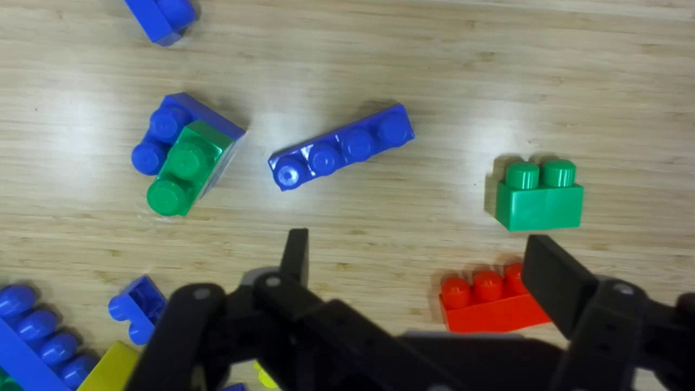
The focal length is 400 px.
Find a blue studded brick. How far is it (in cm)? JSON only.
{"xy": [342, 144], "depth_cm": 33.9}
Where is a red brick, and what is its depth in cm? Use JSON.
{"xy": [489, 314], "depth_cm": 40.7}
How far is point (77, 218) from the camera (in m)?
0.386
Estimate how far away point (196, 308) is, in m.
0.100
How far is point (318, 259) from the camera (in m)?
0.409
